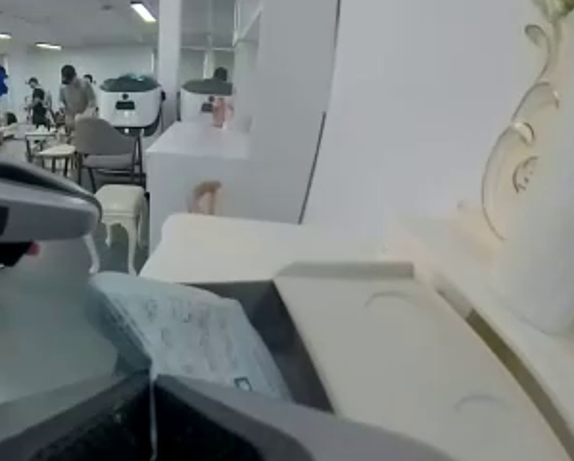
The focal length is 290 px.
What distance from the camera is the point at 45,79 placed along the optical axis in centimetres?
262.4

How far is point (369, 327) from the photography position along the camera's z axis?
207 mm

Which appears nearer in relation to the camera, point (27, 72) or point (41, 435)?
point (41, 435)

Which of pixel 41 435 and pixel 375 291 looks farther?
pixel 375 291

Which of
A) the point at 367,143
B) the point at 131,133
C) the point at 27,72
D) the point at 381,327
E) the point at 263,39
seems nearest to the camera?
the point at 381,327

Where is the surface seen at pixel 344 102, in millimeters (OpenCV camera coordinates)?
(184, -367, 869)

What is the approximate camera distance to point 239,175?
101.0 cm

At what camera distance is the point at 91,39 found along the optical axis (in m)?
2.671

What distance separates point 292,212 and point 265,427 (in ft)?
3.498

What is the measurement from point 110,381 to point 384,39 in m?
0.813

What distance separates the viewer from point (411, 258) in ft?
1.113

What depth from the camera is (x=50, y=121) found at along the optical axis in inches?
93.25

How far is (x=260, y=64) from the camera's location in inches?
34.15

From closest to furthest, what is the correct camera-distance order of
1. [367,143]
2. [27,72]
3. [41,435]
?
1. [41,435]
2. [367,143]
3. [27,72]

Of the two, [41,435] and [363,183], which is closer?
[41,435]

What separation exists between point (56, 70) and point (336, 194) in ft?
13.067

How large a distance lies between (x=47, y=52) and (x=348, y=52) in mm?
3968

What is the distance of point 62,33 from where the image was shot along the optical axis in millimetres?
2492

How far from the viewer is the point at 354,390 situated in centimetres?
15.6

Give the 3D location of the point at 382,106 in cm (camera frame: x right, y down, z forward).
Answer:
(23.1, -27.5, 68.2)

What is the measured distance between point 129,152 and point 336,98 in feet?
4.902

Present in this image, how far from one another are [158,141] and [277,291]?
3.464ft

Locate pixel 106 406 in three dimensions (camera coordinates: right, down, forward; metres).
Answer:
(-0.048, 0.053, 0.065)
